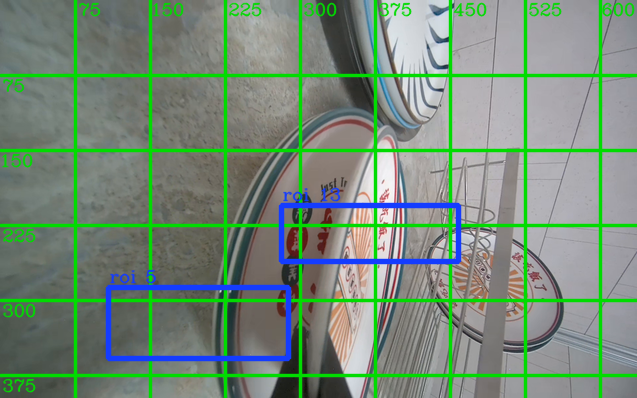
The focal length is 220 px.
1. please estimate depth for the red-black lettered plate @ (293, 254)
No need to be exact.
around 13 cm
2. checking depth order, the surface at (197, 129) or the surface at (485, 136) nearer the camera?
the surface at (197, 129)
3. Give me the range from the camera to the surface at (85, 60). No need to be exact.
around 7 cm
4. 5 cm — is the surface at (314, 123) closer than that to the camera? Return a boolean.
false
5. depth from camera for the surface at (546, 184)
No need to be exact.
around 47 cm
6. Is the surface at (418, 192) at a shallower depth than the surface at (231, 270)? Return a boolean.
false
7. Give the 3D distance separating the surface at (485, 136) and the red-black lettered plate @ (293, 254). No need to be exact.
around 54 cm
